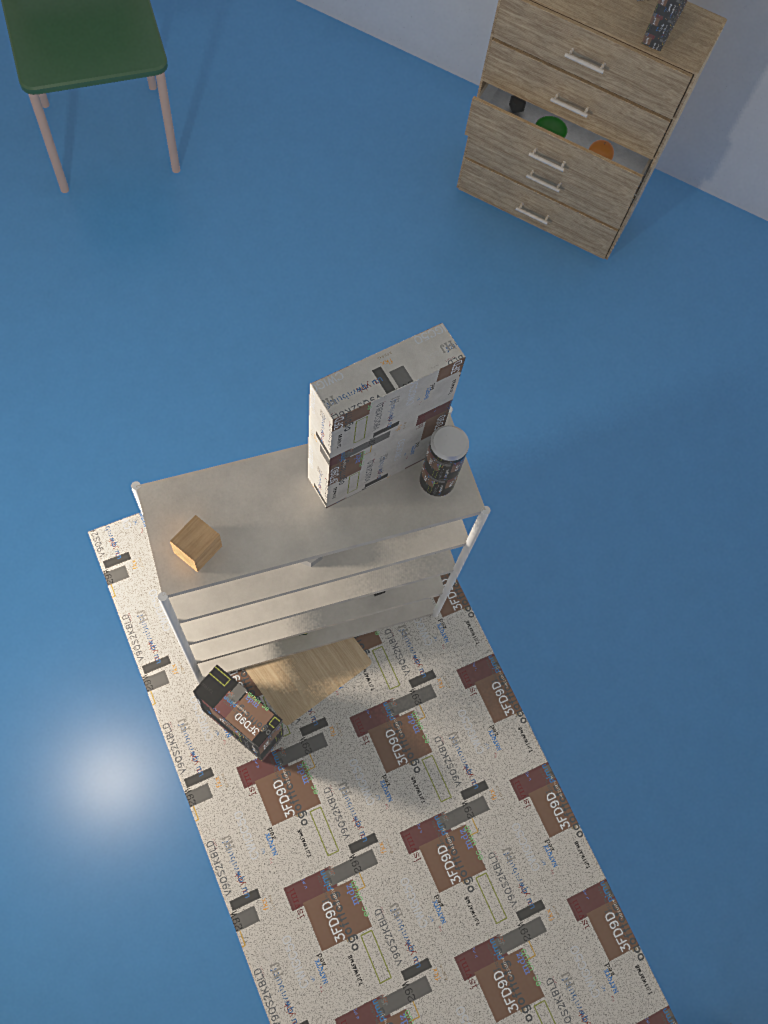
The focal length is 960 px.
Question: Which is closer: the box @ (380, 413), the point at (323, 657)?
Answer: That's the box @ (380, 413).

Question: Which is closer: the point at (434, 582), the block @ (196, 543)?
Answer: That's the block @ (196, 543).

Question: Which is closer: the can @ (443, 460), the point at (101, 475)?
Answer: That's the can @ (443, 460).

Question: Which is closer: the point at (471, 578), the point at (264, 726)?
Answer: That's the point at (264, 726).

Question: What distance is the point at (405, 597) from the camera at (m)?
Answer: About 1.78 m.

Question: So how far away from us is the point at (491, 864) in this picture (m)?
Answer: Its depth is about 1.77 m.

